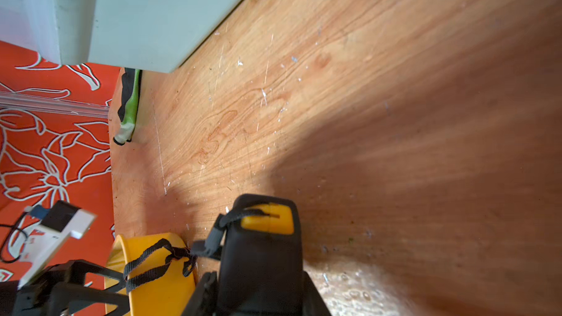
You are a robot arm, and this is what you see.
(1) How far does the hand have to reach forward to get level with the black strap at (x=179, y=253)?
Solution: approximately 10.2 cm
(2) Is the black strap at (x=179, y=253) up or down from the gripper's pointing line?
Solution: down
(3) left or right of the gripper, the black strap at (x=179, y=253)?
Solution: left
